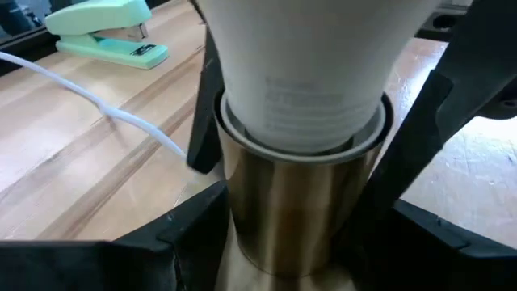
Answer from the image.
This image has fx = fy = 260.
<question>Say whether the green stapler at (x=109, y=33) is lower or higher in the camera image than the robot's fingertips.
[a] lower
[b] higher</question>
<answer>b</answer>
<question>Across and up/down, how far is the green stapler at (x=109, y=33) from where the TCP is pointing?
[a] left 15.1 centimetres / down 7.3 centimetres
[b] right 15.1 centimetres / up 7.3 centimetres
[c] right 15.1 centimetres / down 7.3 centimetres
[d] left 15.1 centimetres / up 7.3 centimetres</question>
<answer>d</answer>
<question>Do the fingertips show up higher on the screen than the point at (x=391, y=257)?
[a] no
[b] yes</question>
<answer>b</answer>
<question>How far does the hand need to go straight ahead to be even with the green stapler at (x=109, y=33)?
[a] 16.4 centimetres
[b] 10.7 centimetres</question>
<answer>a</answer>
